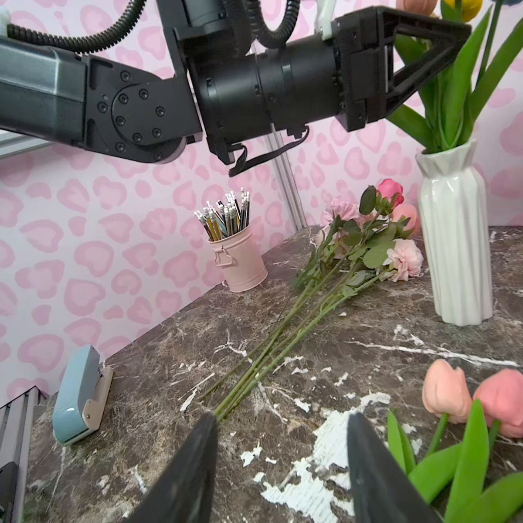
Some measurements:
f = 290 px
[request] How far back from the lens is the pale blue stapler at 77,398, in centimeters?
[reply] About 38.9 centimeters.
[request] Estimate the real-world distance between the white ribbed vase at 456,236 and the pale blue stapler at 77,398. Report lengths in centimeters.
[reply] It comes to 49.4 centimeters.
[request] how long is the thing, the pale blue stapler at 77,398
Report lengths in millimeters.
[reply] That's around 140 millimeters.
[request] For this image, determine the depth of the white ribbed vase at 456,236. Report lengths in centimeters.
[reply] Estimated at 29.0 centimeters.
